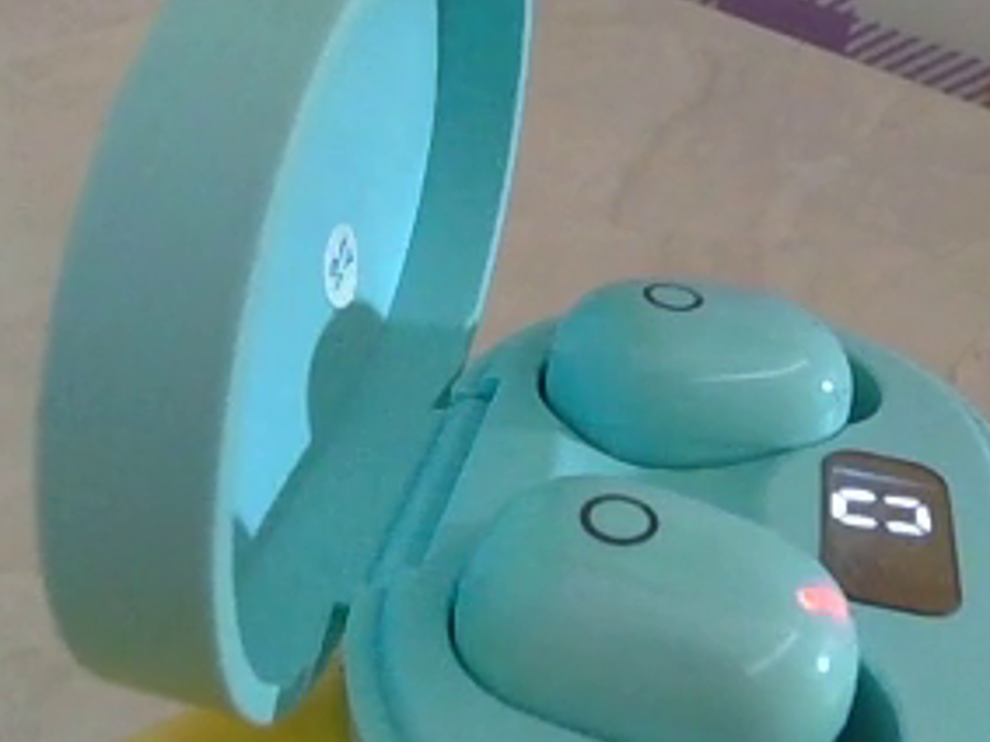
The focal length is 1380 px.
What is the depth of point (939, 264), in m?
0.59
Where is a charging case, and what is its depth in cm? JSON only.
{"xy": [274, 446], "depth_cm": 8.2}
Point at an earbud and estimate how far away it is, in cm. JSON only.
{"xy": [631, 614], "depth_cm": 6.6}
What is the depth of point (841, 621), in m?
0.07
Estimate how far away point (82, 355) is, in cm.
5.5
